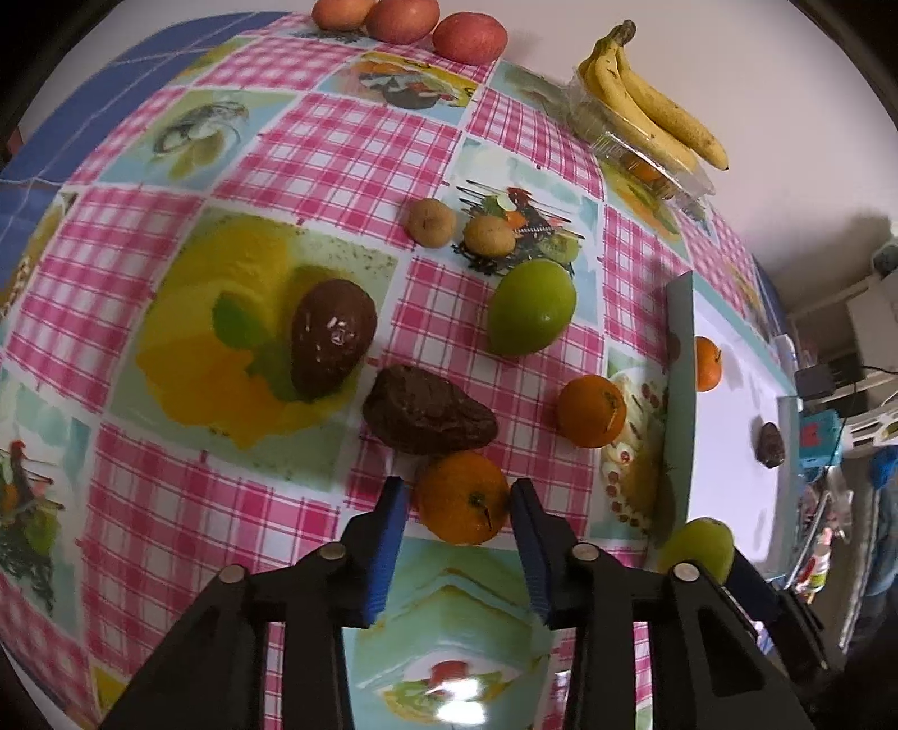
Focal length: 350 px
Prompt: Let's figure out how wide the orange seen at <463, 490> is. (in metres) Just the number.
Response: 0.035

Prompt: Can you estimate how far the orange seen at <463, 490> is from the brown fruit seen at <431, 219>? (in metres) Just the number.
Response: 0.124

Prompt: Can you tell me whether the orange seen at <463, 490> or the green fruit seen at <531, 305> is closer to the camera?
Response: orange

